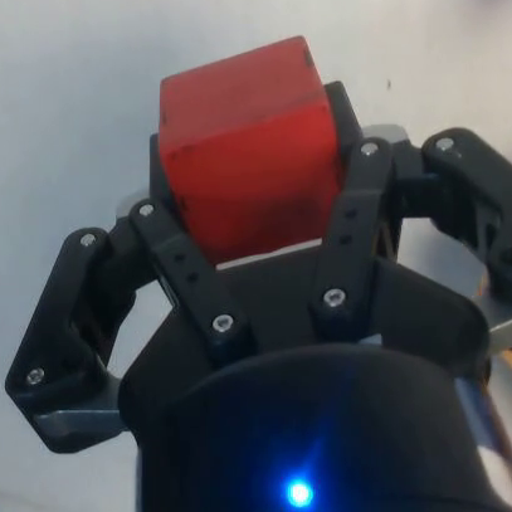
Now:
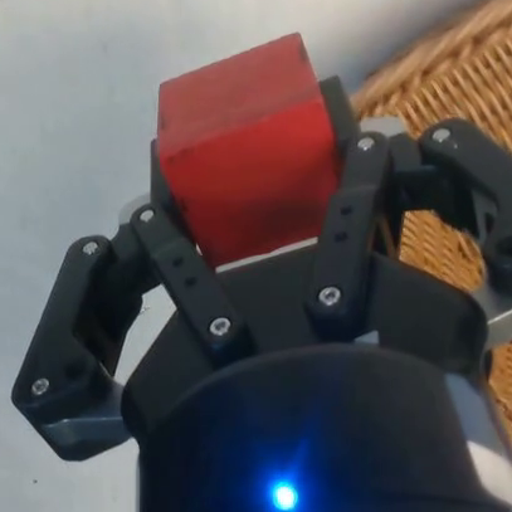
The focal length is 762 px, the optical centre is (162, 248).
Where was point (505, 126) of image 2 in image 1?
out of view
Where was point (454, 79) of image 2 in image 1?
out of view
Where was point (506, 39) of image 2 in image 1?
out of view
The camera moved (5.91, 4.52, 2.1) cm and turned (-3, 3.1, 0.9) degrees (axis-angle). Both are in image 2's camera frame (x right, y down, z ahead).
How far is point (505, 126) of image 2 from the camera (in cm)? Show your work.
Match in image 1: out of view, so can't triangulate
Depth ≈ 39.2 cm
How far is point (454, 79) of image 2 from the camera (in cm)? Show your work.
Match in image 1: out of view, so can't triangulate
Depth ≈ 37.8 cm
